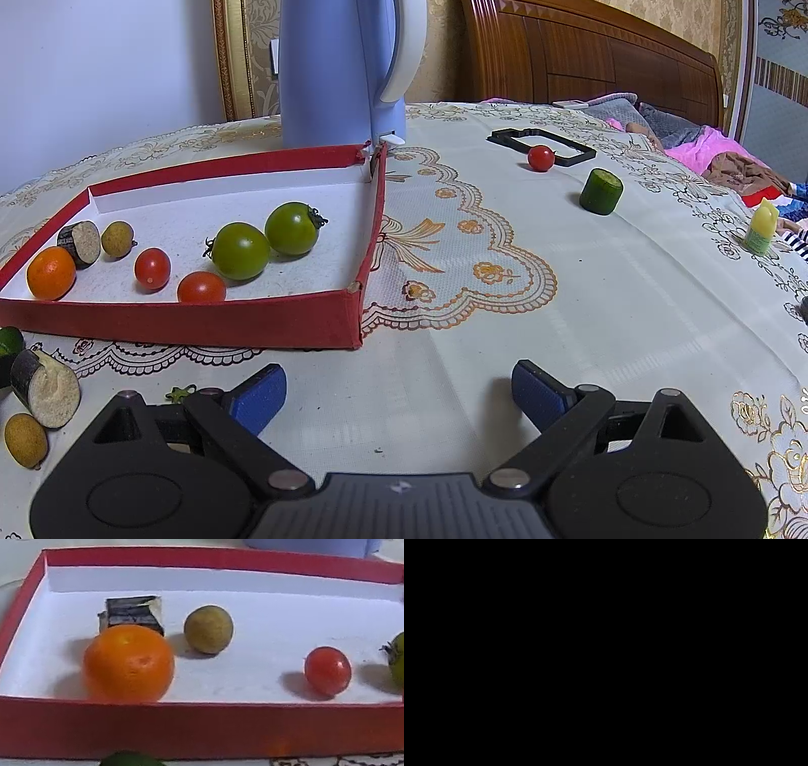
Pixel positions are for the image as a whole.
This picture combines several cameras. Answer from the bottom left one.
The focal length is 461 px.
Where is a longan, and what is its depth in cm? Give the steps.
Position in the image: (206, 629)
Edge pixels: (183, 630), (233, 630)
Apparent size = 233 - 183 = 50 px
Physical size ≈ 2.9 cm
Depth = focal length · physical size / apparent size = 461 · 2.9 / 50 = 26.7 cm
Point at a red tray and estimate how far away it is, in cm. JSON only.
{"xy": [251, 729], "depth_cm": 18.3}
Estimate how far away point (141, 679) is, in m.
0.206
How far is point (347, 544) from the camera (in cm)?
40.7
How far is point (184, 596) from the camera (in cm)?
33.3
